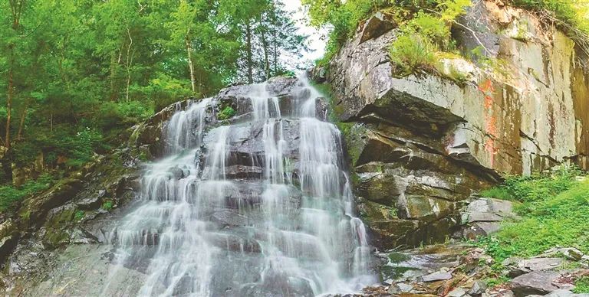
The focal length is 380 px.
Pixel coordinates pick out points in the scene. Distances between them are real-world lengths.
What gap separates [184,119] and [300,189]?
15.9ft

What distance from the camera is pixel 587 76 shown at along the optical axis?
37.7ft

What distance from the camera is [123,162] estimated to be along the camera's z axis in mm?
10617

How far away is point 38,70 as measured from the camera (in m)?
8.77

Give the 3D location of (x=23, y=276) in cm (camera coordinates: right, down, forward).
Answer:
(-481, 228, 677)

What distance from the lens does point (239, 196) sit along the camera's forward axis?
26.3 feet

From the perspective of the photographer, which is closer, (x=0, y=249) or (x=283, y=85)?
(x=0, y=249)

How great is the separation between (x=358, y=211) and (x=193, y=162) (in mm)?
4389

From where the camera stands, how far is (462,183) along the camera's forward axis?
8.70 m

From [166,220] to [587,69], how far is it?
1259 centimetres

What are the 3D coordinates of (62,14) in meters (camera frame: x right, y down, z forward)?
(-5.45, -3.16, 8.97)

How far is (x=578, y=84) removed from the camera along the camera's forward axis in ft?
36.6

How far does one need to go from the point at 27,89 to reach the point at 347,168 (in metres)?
7.60

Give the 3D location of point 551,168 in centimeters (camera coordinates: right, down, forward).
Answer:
(663, 52, 984)

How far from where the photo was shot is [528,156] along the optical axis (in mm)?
9523

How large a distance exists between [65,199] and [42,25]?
3.92 m

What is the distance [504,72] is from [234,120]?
7.28 m

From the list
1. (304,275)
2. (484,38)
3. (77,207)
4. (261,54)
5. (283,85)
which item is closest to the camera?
(304,275)

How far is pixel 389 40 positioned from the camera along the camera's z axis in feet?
30.7

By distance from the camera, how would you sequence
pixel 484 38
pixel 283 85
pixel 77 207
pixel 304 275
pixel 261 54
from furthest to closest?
pixel 261 54, pixel 283 85, pixel 484 38, pixel 77 207, pixel 304 275

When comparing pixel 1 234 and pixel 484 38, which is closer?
pixel 1 234

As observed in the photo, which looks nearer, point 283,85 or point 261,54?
point 283,85

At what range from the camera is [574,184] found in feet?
27.4
